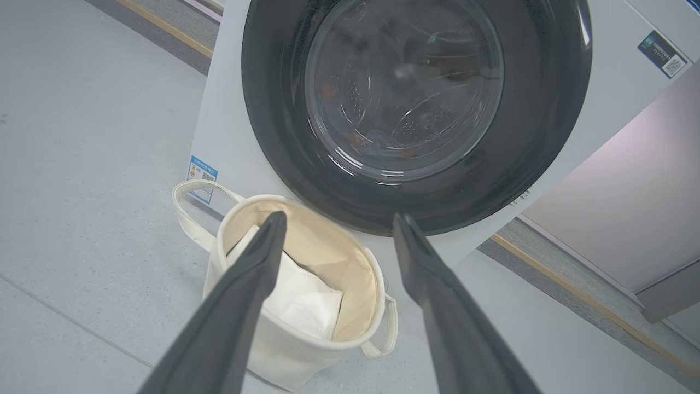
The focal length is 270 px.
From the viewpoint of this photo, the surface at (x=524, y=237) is 1288 millimeters away.
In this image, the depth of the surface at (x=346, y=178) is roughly 485 millimeters.
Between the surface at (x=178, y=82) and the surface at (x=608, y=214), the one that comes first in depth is the surface at (x=178, y=82).
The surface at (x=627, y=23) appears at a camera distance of 302 millimeters.
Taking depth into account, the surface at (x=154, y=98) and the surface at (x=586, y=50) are 1129 millimeters apart.
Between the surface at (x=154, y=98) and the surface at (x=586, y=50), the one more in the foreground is the surface at (x=586, y=50).
